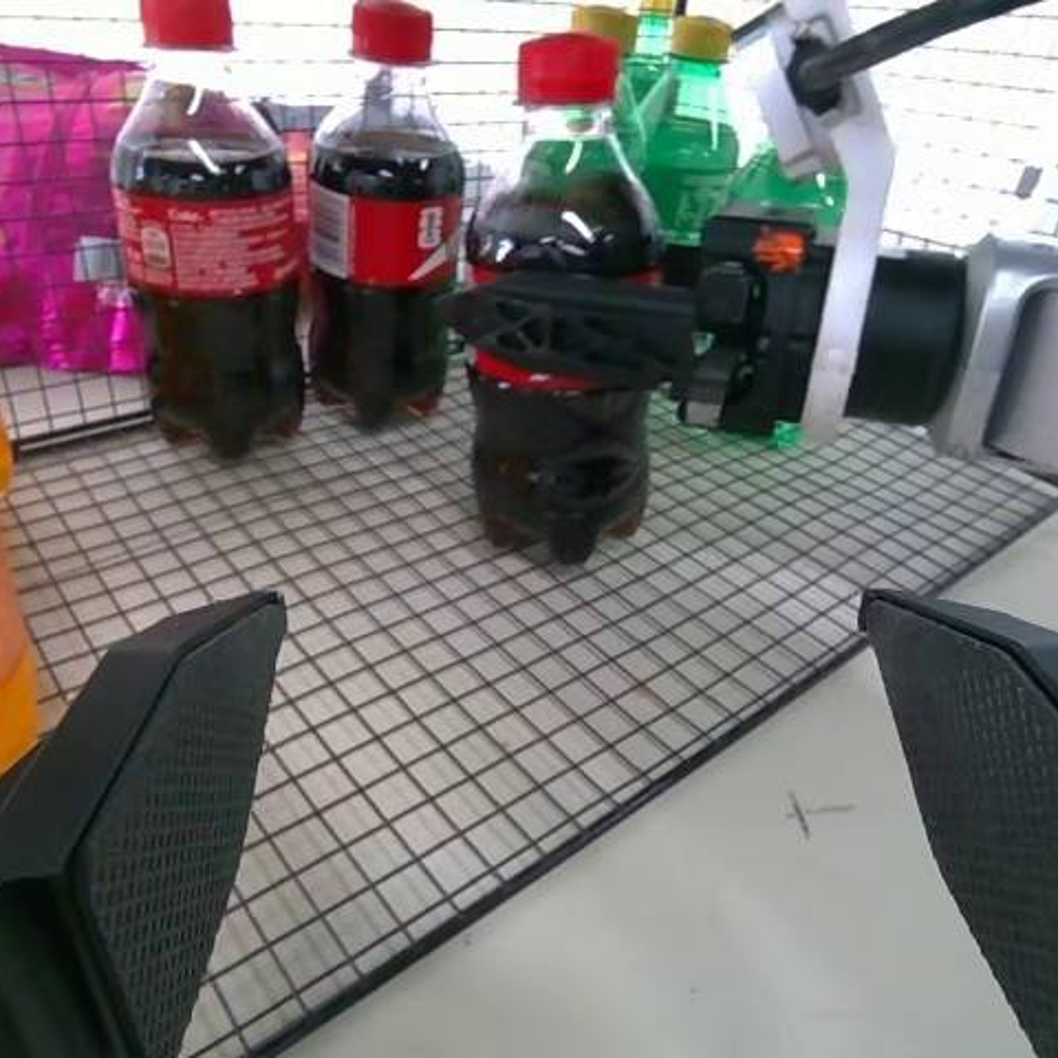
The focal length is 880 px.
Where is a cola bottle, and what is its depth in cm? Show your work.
Pixel: (386, 164)
Edges: (309, 213), (459, 213)
Apparent size = 459 − 309 = 150 px
Real size ≈ 5.5 cm
Depth = focal length × real size ÷ apparent size = 880 × 5.5 ÷ 150 = 32.3 cm
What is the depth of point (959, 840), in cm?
8.4
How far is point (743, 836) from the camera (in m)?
0.22
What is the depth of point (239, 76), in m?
0.29
